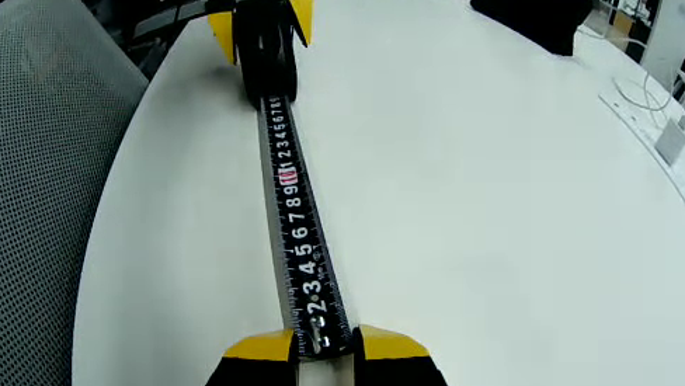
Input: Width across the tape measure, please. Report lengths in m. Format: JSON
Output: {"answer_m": 0.024}
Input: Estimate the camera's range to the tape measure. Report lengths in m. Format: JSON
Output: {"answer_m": 0.138}
